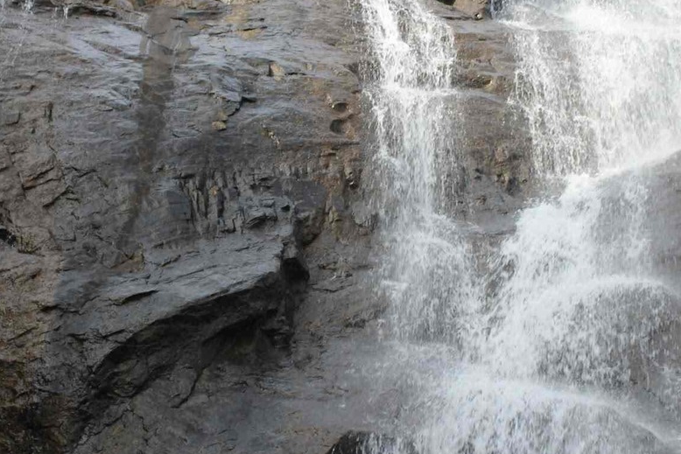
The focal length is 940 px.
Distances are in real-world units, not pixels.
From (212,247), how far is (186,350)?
0.99 m

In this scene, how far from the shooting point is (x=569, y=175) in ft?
29.9

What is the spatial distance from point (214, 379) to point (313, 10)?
16.7 ft

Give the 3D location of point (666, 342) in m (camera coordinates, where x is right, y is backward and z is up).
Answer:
(2.36, -6.80, -0.83)

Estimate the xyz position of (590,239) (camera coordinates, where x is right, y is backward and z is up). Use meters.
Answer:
(2.13, -8.00, -0.10)

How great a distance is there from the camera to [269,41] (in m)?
9.76

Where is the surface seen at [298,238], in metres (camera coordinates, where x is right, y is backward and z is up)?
(-0.35, -7.99, -0.09)

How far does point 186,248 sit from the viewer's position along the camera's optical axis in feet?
24.4

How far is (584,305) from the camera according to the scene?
23.6ft

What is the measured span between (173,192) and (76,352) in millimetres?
1780

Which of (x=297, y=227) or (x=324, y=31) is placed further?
(x=324, y=31)

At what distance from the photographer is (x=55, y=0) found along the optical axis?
9.67 m

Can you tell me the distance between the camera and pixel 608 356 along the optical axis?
6842mm

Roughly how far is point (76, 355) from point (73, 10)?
176 inches

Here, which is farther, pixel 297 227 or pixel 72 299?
pixel 297 227

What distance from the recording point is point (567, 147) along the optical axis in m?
9.35

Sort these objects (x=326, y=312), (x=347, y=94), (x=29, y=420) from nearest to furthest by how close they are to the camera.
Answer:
(x=29, y=420), (x=326, y=312), (x=347, y=94)

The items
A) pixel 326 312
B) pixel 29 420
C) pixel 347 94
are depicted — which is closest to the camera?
pixel 29 420

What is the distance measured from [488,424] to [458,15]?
6.11m

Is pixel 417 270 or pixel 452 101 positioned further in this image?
pixel 452 101

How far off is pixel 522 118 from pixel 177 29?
3.70m

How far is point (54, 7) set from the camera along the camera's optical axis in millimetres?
9559

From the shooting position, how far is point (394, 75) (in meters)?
9.92
